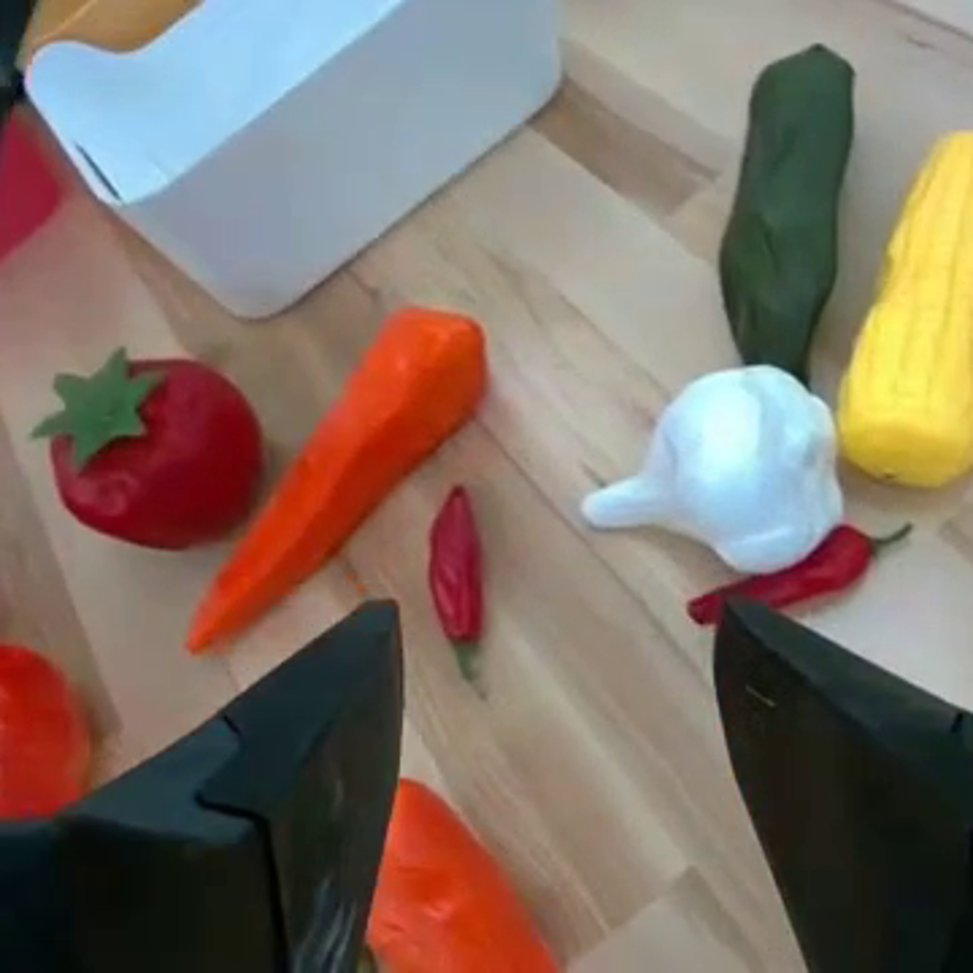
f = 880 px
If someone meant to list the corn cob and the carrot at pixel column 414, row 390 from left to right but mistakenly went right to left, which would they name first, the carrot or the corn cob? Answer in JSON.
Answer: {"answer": "the corn cob"}
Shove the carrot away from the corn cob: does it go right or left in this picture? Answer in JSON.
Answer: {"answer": "left"}
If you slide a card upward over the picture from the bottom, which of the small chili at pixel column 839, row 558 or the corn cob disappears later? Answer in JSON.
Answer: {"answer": "the corn cob"}
